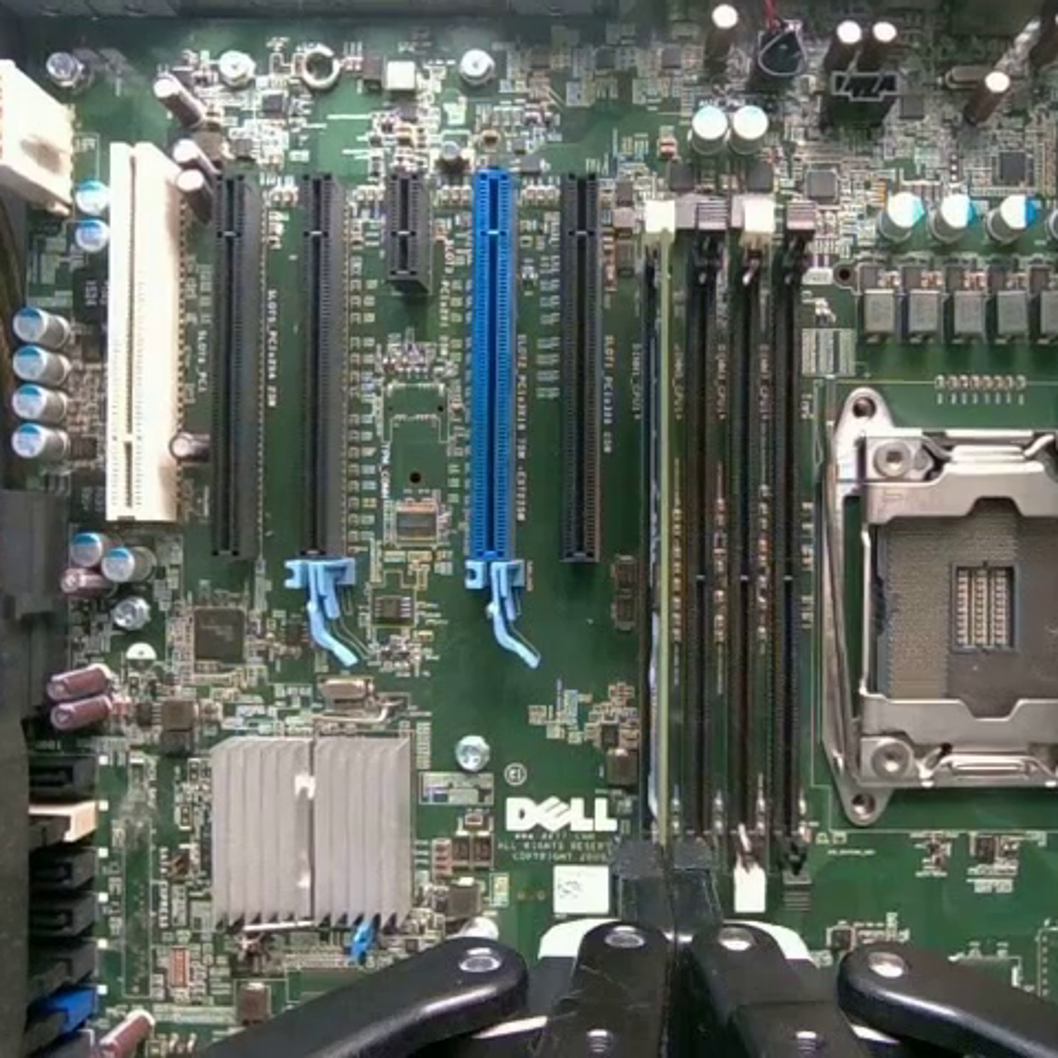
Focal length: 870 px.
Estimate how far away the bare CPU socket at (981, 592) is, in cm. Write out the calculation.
Actual span ~ 8.4 cm
Edges: (978, 433), (985, 787)
Span in the image = sqrt((985 - 978)**2 + (787 - 433)**2) = 354 px
Depth = focal length * actual span / span in the image = 870 * 8.4 / 354 = 20.6 cm
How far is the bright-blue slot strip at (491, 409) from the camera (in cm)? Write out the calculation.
Actual span ~ 9.2 cm
Edges: (490, 561), (494, 171)
Span in the image = sqrt((494 - 490)**2 + (561 - 171)**2) = 390 px
Depth = focal length * actual span / span in the image = 870 * 9.2 / 390 = 20.5 cm
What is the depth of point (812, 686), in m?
0.209
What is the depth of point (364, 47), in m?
0.213
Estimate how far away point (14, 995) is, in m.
0.183
